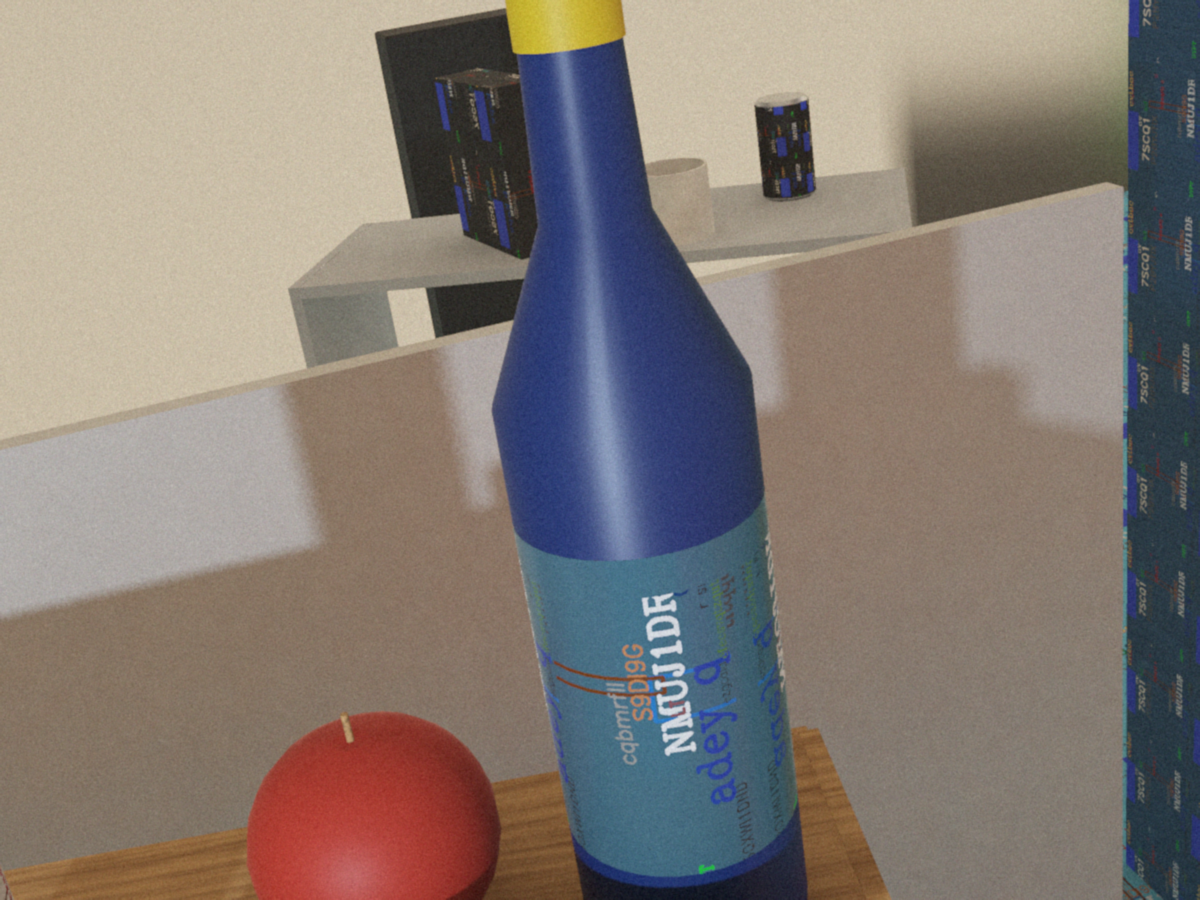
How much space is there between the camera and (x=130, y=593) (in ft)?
3.022

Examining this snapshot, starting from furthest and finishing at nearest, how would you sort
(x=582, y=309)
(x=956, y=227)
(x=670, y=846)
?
1. (x=956, y=227)
2. (x=670, y=846)
3. (x=582, y=309)

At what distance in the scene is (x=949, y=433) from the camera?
1068 millimetres

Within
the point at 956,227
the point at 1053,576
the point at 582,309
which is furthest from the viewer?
the point at 1053,576

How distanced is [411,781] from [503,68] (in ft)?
7.433

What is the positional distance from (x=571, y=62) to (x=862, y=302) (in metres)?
0.674

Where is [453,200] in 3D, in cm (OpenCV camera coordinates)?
(-27.0, -46.0, 262.2)

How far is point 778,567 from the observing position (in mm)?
1063

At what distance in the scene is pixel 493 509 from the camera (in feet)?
3.207

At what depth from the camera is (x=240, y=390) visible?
0.904 m

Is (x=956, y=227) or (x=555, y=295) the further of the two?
(x=956, y=227)

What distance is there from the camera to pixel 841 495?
1.058 metres

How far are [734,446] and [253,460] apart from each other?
58.3 centimetres

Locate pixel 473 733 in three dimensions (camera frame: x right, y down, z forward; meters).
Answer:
(-0.092, 0.206, 1.034)

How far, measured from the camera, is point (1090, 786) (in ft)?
4.061

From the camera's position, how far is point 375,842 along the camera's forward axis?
17.16 inches

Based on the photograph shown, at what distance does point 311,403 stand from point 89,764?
0.952 feet

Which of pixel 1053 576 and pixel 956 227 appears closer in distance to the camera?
pixel 956 227

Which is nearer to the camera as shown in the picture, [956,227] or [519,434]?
[519,434]

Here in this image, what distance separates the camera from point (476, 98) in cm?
164.6

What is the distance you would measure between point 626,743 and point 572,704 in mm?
20

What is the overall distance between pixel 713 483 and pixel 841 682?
0.765m

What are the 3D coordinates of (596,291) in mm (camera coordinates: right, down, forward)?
(-1, -42, 377)
